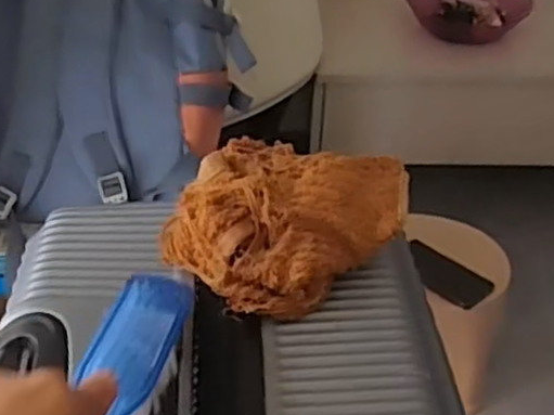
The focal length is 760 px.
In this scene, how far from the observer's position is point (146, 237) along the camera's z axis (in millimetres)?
500

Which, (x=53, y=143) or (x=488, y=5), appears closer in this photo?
(x=53, y=143)

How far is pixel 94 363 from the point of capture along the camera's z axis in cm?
35.4

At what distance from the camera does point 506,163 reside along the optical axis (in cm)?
144.3

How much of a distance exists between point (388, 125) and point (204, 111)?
0.514 meters

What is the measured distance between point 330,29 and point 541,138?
0.431 metres

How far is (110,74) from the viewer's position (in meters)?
0.914

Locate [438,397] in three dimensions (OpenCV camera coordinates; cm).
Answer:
(8.8, 10.3, 41.0)

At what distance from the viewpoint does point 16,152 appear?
0.908 metres

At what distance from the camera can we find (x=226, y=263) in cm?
43.7

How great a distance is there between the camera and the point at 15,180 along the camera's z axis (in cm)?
90.6

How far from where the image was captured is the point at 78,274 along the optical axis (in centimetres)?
46.6

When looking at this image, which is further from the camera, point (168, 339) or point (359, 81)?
point (359, 81)

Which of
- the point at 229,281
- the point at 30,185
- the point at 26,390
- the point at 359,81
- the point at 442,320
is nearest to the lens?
the point at 26,390

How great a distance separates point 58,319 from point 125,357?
3.51 inches

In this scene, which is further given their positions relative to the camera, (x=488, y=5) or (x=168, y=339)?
(x=488, y=5)

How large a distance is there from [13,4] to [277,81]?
48.5 cm

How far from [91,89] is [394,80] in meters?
0.618

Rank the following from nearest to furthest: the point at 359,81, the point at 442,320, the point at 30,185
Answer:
1. the point at 30,185
2. the point at 442,320
3. the point at 359,81

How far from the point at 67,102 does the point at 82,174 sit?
0.290 feet

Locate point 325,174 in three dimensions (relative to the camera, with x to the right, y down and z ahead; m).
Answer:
(0.029, -0.019, 0.454)

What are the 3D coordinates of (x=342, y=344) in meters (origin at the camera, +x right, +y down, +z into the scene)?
(0.037, 0.079, 0.434)

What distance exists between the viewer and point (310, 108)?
1389mm
